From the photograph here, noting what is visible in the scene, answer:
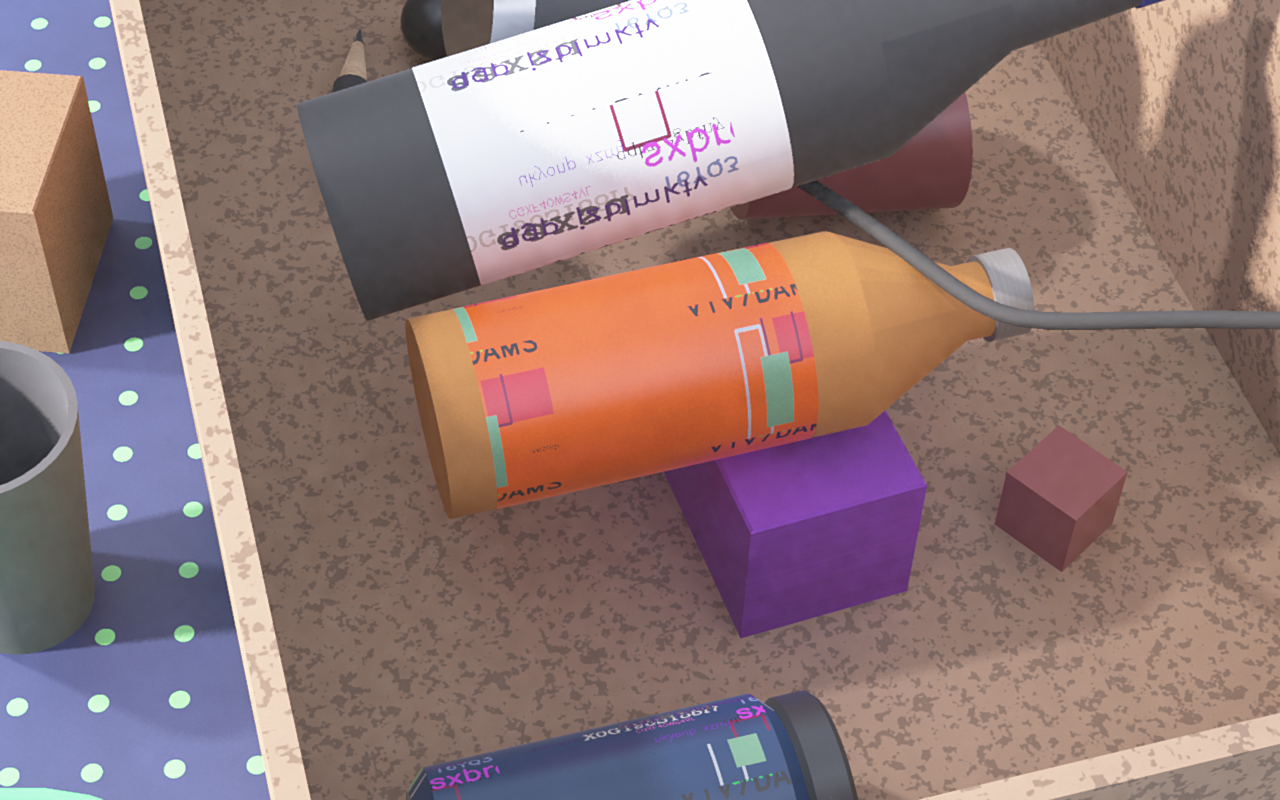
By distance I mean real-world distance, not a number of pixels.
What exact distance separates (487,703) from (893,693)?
0.14m

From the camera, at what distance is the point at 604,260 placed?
924mm

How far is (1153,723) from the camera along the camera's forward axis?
0.79 metres

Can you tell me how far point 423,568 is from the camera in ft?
2.70

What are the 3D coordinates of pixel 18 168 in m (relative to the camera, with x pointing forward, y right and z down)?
(0.844, -0.229, -0.085)

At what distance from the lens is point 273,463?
853 mm

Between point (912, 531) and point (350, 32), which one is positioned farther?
point (350, 32)

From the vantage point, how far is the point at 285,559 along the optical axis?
82.5 centimetres

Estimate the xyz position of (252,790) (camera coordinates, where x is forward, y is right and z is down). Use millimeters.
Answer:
(766, -130, 131)

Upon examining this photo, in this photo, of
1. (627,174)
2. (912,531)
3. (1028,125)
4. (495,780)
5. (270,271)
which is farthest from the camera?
(1028,125)

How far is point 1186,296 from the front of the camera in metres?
0.92

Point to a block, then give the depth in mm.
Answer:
(1060, 498), 812 mm

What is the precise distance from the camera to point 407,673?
794mm

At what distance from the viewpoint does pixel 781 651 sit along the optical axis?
0.80 metres

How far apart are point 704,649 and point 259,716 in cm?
29.7

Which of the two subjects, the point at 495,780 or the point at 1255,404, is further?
the point at 1255,404

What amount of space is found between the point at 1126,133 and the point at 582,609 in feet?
1.04

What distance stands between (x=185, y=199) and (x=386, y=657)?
0.801 feet
